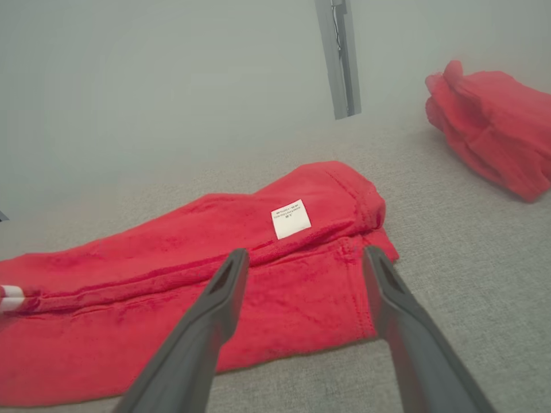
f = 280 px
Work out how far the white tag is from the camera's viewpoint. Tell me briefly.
Close to 20.3cm.
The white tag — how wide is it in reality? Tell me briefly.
Close to 2.5cm.
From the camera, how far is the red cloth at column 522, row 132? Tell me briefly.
19.2cm.
